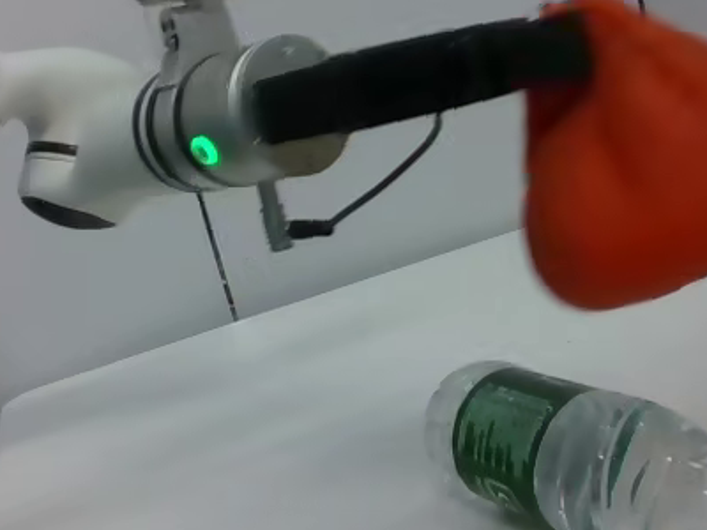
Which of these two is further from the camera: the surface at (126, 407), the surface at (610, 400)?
surface at (126, 407)

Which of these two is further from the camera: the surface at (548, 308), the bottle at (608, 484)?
surface at (548, 308)

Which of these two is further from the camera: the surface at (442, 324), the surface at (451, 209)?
surface at (451, 209)

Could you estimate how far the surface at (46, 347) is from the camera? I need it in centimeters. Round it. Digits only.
84

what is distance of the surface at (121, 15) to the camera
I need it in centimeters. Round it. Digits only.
81

